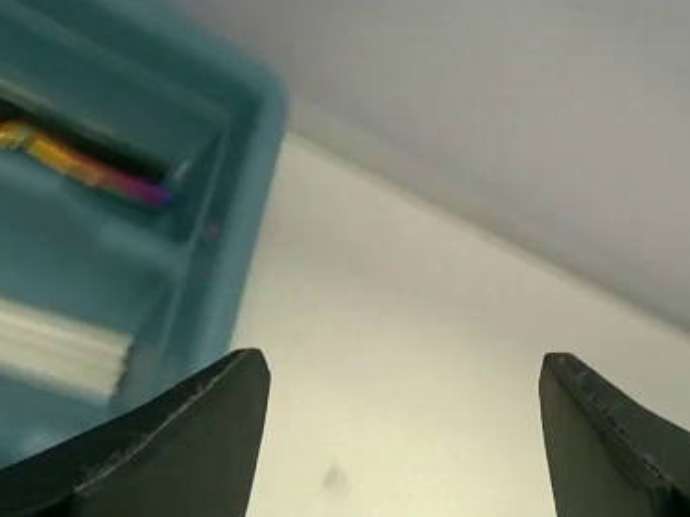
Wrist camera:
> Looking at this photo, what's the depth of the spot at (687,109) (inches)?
20 inches
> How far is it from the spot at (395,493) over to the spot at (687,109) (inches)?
14 inches
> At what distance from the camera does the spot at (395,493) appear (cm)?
52 centimetres
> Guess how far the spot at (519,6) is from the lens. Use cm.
47 centimetres
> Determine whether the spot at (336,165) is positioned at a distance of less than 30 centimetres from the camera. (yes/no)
No
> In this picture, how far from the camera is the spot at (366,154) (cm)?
62 centimetres
